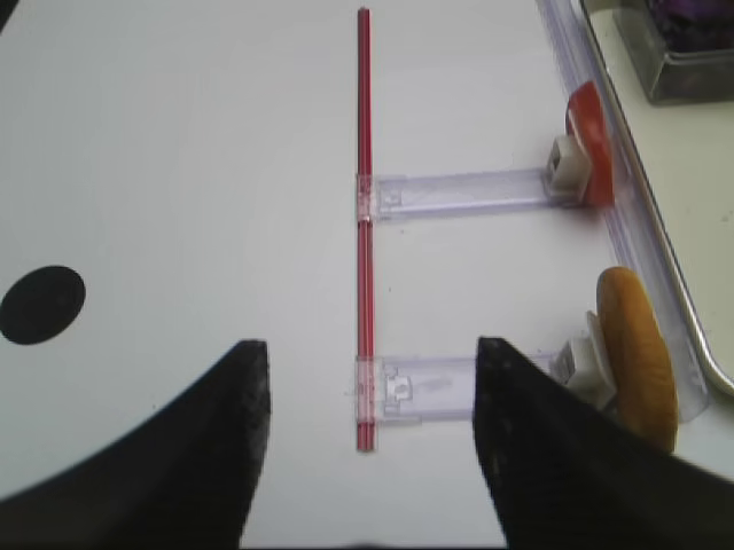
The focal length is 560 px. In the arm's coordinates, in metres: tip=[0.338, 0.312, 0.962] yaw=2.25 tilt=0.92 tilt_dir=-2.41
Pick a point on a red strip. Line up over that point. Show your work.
Red strip: at (365, 287)
Where the gripper would land: (394, 505)
Error right in the image ≈ -0.014 m
Error up in the image ≈ 0.131 m
Image right, in the arm's axes = (cos(yaw), sin(yaw)) = (cos(2.25), sin(2.25)) = (-0.628, 0.778)
Image up, in the arm's axes = (-sin(yaw), cos(yaw)) = (-0.778, -0.628)
Move = error right × image right + error up × image up = -0.014 × (-0.628, 0.778) + 0.131 × (-0.778, -0.628) = (-0.093, -0.093) m
Target = tip + move = (0.338, 0.312) + (-0.093, -0.093) = (0.245, 0.219) m
Distance to move = √((-0.093)² + (-0.093)²) = 0.132 m
Lined up to begin with (within 0.02 m)? 0.132 ≥ 0.02, so no
